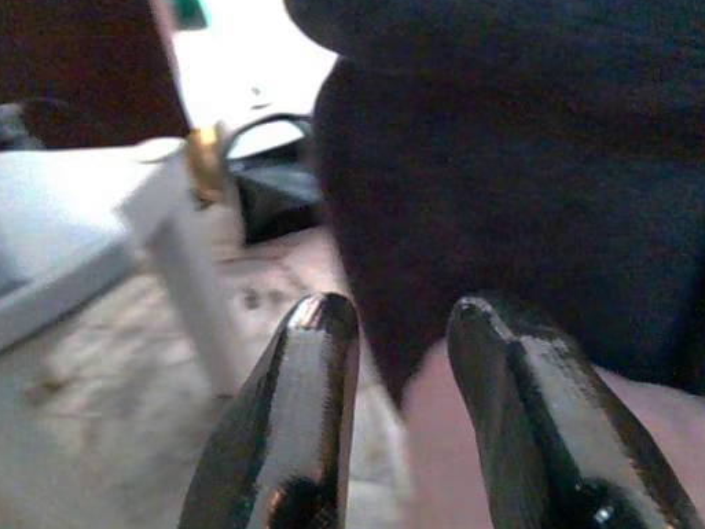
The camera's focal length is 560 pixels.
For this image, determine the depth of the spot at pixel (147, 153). The camera is 60.8cm from the spot at pixel (147, 153).
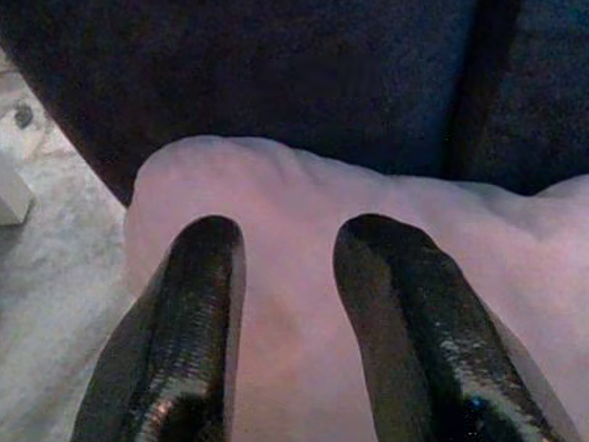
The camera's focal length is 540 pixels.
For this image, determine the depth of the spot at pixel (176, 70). The camera is 25.2cm from the spot at pixel (176, 70).
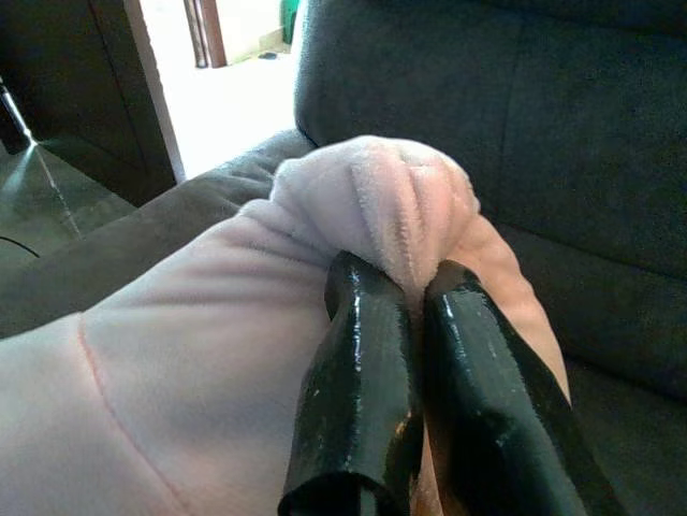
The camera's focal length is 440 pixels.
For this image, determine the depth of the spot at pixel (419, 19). The camera is 45.2cm from the spot at pixel (419, 19).
